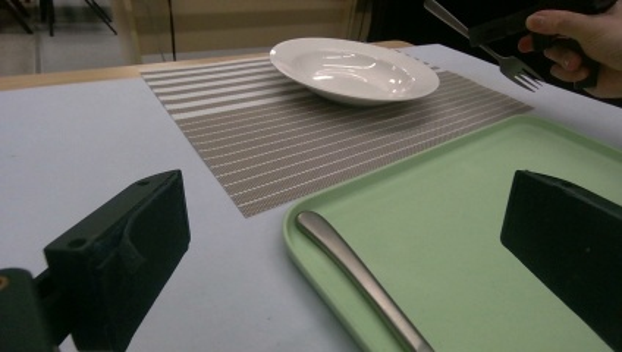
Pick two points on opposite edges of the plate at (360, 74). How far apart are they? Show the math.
Actual size ≈ 20.0 cm
Edge pixels: (270, 58), (436, 88)
Apparent size = √((436 - 270)² + (88 - 58)²) = 169 px
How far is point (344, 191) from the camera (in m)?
0.24
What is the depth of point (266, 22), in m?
1.65
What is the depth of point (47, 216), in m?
0.20
